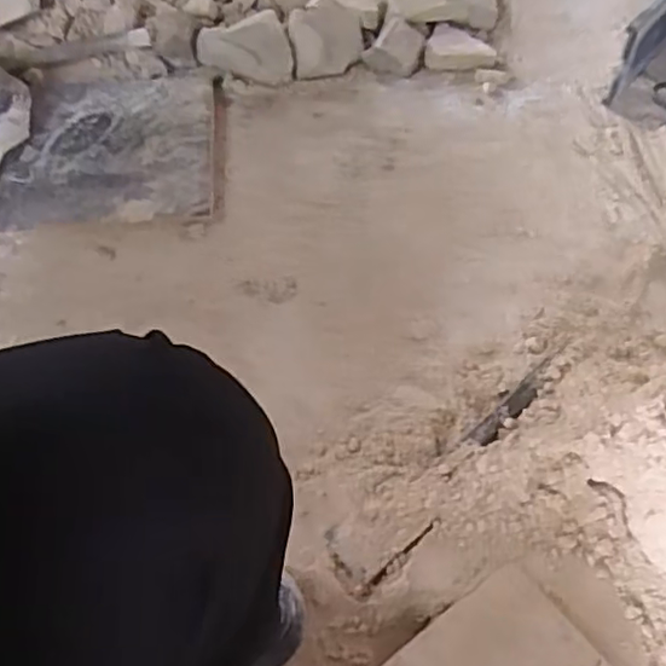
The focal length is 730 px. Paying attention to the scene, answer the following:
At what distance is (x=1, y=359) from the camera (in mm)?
350

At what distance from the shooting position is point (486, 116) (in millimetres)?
993

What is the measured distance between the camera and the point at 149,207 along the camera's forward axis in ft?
2.867

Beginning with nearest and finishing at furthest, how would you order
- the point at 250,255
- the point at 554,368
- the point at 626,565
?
the point at 626,565
the point at 554,368
the point at 250,255

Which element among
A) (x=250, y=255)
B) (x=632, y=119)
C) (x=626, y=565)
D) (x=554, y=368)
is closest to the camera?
(x=626, y=565)

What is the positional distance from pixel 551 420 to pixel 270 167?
0.464 m

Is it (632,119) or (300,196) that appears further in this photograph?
(632,119)

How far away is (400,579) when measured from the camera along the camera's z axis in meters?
0.635

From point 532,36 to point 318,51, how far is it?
1.036ft

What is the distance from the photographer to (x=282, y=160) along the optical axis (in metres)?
0.927

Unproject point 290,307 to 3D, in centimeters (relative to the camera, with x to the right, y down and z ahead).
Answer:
(-4.3, -2.6, 82.0)

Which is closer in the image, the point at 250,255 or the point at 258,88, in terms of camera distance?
the point at 250,255

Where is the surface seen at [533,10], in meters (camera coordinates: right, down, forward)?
(0.300, -0.473, 1.095)

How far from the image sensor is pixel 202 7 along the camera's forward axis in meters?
1.053

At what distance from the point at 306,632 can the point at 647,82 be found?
85.2 cm

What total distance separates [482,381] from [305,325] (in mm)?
203

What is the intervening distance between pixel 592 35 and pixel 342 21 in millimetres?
359

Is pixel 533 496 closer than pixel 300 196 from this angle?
Yes

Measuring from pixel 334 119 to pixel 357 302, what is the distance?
29.1 centimetres

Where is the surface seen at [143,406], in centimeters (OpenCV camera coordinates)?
(-8.6, 3.5, 35.0)

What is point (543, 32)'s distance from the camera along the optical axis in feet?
3.506

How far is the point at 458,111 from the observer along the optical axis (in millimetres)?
997

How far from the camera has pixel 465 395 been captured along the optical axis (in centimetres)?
74.0
